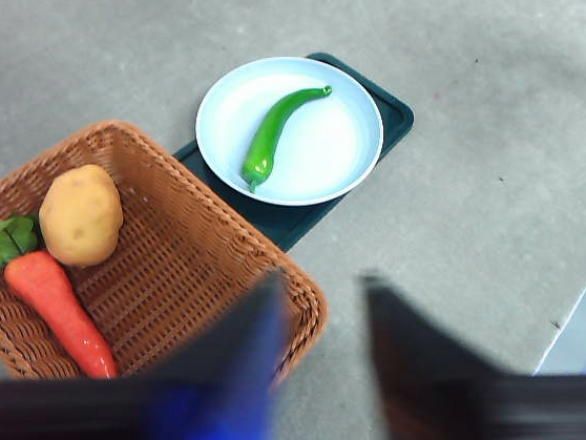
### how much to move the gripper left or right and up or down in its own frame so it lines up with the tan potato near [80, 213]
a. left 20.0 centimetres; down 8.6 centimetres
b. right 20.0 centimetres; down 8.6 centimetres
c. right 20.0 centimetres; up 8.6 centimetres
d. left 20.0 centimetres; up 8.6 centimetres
a. left 20.0 centimetres; down 8.6 centimetres

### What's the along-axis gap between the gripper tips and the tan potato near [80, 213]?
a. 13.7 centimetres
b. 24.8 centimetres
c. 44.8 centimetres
b. 24.8 centimetres

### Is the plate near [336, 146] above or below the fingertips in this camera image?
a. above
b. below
a. above

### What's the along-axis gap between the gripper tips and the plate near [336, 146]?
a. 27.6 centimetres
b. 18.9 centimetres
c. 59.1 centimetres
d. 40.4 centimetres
d. 40.4 centimetres

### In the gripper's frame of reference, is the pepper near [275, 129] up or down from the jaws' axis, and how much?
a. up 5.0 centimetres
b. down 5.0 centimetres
b. down 5.0 centimetres

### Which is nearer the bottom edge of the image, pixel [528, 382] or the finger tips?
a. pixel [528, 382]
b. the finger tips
a. pixel [528, 382]

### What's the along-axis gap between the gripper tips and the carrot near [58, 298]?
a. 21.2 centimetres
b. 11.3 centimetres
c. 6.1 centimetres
a. 21.2 centimetres

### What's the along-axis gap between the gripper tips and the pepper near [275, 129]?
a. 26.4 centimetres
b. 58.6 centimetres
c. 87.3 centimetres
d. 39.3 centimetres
d. 39.3 centimetres

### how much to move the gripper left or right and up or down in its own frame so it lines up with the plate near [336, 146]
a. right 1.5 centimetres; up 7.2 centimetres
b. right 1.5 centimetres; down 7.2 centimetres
b. right 1.5 centimetres; down 7.2 centimetres

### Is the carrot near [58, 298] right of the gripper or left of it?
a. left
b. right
a. left

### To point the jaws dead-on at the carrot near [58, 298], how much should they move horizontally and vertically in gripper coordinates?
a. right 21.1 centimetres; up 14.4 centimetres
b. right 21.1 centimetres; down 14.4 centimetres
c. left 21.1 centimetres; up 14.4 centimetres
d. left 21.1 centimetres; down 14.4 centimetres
d. left 21.1 centimetres; down 14.4 centimetres

